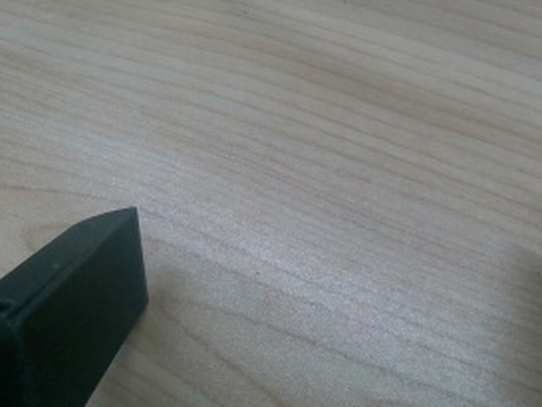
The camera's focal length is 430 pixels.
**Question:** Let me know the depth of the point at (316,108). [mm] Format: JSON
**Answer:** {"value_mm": 149}

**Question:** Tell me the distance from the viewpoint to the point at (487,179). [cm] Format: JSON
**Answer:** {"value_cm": 13.1}

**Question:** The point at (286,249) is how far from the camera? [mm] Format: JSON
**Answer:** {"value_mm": 129}

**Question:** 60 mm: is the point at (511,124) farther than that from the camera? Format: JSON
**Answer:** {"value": true}

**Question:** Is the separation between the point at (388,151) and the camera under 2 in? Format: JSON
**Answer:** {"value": false}

